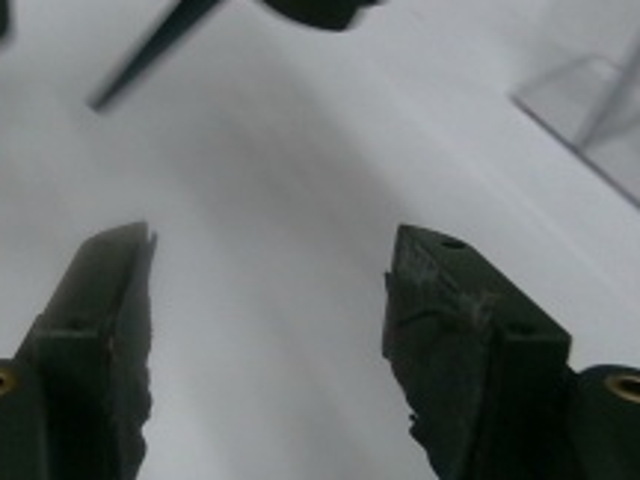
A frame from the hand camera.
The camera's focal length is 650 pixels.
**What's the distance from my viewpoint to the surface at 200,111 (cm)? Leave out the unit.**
30.4

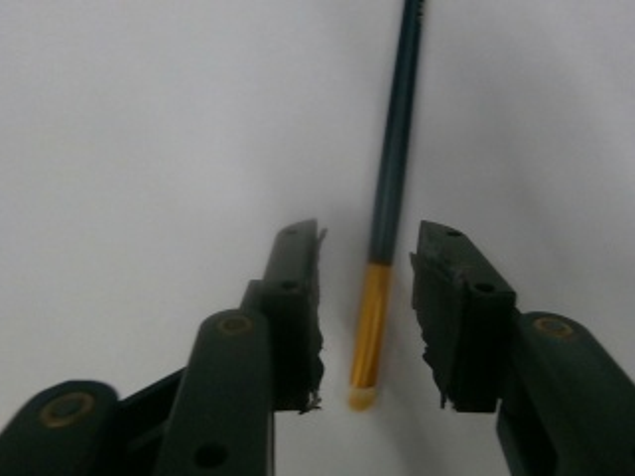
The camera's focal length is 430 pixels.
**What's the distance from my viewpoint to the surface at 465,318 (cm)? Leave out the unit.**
7.1

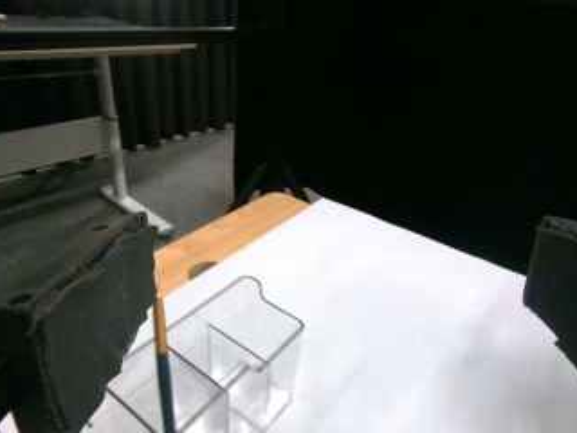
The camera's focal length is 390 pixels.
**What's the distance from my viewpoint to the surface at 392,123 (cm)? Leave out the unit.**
131.0

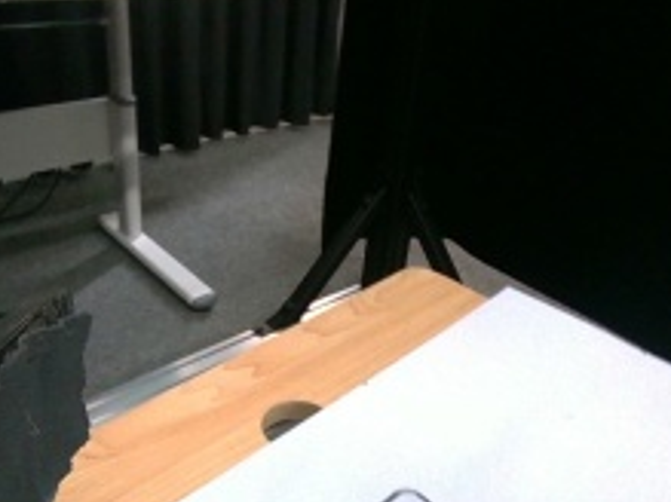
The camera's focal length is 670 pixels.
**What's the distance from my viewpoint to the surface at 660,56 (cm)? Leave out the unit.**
114.3

